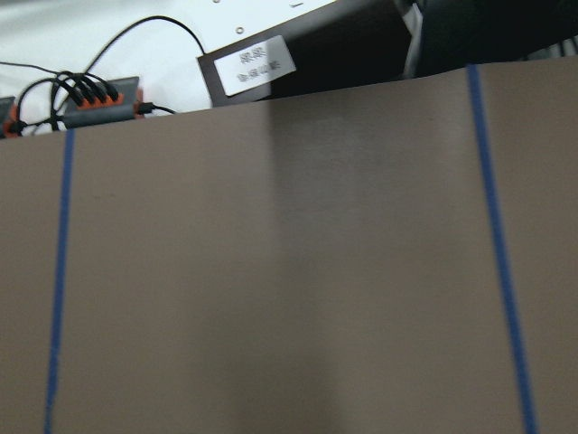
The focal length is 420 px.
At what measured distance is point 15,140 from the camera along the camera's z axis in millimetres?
431

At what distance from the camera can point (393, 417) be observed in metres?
0.347

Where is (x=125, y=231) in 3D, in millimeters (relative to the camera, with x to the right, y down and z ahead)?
(-157, 15, 398)

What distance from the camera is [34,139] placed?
0.430 metres

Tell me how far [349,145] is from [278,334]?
0.188 metres

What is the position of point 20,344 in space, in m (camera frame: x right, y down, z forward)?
(-0.248, 0.118, 0.383)

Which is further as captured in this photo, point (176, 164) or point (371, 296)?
point (176, 164)

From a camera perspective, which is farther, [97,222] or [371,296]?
[97,222]

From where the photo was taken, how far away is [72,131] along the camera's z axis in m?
0.428

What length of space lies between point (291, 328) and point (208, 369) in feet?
0.265

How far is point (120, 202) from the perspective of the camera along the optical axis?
40.6 cm

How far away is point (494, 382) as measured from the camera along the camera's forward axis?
347mm

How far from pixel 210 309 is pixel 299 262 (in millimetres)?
90

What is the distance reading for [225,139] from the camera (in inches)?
16.17

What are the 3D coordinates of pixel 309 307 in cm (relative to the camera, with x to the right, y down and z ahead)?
(1.7, 8.2, 37.0)

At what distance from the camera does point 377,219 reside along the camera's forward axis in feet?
1.254

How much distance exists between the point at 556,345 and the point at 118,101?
49.4cm

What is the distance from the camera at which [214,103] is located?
0.458 m

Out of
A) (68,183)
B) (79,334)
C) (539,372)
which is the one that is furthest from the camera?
(68,183)

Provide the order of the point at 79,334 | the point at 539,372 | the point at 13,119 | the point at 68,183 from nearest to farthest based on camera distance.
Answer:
1. the point at 539,372
2. the point at 79,334
3. the point at 68,183
4. the point at 13,119

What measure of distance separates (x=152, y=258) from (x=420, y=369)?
258 millimetres

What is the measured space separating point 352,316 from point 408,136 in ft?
0.575
